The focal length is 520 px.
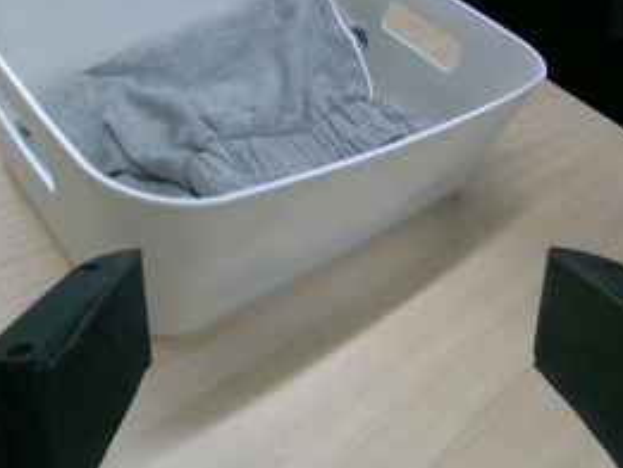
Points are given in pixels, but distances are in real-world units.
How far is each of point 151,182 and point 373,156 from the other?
123 mm

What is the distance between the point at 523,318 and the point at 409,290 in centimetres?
6.9

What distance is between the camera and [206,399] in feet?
0.709

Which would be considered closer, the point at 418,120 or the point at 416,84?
the point at 418,120

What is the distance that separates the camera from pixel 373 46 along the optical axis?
1.285ft

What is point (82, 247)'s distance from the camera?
0.208 meters

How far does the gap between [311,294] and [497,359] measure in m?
0.103

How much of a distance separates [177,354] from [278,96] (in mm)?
160

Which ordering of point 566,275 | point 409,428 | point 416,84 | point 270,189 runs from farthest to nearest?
point 416,84, point 409,428, point 270,189, point 566,275

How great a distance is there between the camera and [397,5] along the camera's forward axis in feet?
1.838

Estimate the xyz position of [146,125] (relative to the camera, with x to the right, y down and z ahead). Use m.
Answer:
(-0.085, -0.056, 0.267)

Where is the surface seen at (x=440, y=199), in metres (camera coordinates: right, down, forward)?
(0.086, -0.023, 0.349)

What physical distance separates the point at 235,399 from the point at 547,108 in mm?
414

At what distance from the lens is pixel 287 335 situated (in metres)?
0.248

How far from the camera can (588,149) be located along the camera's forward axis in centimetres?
45.0

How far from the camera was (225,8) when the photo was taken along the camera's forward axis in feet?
1.154

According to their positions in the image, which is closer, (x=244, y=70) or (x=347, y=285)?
(x=347, y=285)

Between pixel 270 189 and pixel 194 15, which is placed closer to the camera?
pixel 270 189

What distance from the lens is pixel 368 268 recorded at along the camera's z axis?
0.290m

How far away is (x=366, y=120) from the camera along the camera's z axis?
310 millimetres

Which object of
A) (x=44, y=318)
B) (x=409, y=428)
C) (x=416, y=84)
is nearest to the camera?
(x=44, y=318)

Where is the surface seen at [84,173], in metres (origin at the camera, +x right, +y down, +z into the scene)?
(-0.071, -0.019, 0.160)

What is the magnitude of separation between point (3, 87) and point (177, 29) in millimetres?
169
